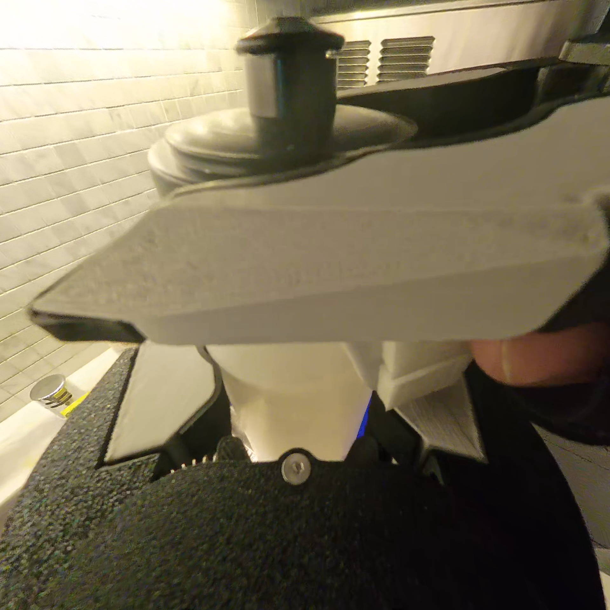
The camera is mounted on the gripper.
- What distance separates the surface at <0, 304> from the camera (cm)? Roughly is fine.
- 33 cm
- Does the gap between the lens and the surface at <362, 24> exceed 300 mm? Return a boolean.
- true
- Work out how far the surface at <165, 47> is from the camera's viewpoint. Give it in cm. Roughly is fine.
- 38 cm
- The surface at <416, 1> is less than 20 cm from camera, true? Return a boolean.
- false
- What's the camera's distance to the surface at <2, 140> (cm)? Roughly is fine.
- 29 cm
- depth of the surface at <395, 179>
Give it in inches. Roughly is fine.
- 1 in
